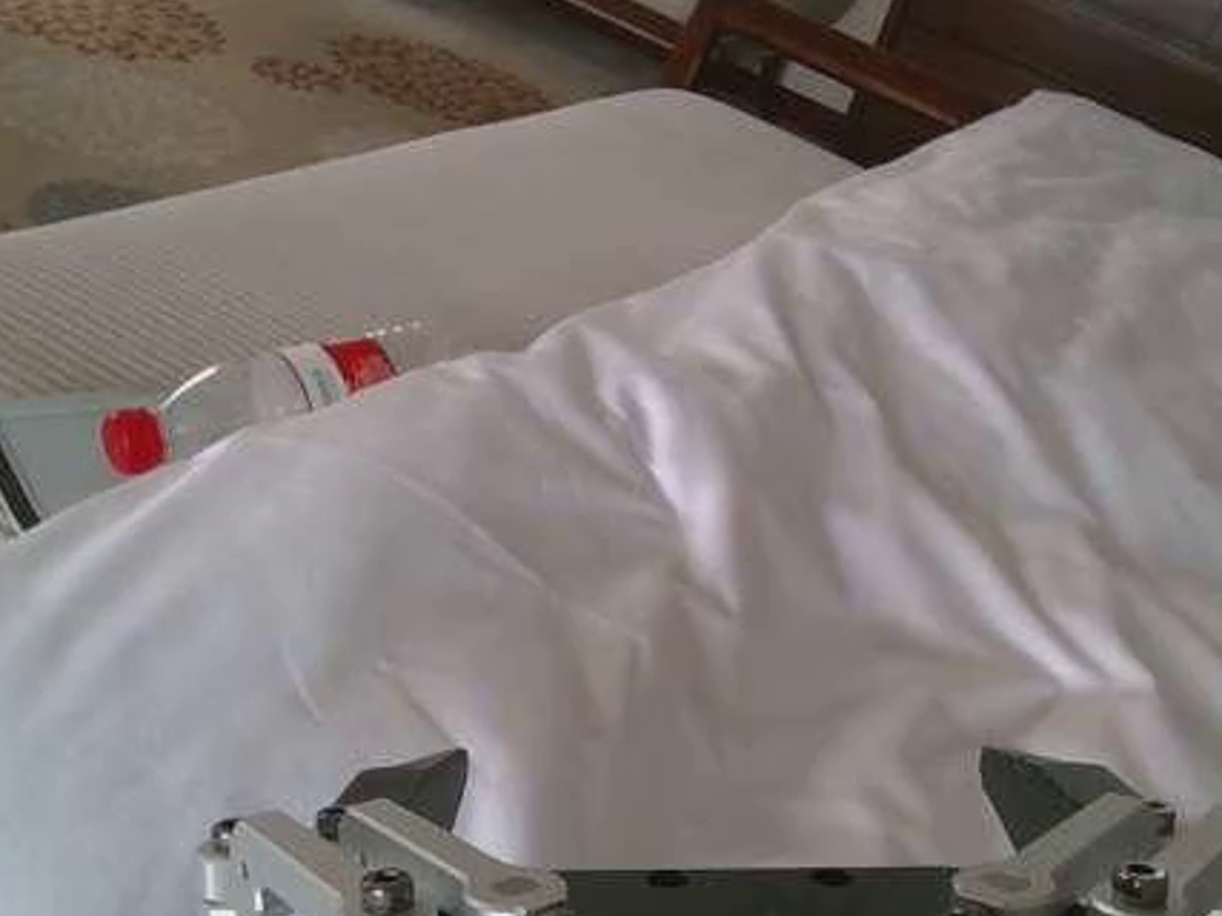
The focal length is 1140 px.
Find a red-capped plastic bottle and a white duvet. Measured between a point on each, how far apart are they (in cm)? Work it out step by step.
Red-capped plastic bottle: pixel (290, 382), depth ~ 58.7 cm
White duvet: pixel (1066, 442), depth ~ 56.0 cm
Offset in the image plane ~ 39.5 cm
Depth offset = 58.7 - 56.0 = 2.7 cm
Straight-line distance = sqrt(offset in the image plane**2 + depth offset**2) = sqrt(39.5**2 + 2.7**2) = 39.6 cm
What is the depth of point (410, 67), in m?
2.72
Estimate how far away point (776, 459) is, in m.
0.44
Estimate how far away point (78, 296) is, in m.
0.70
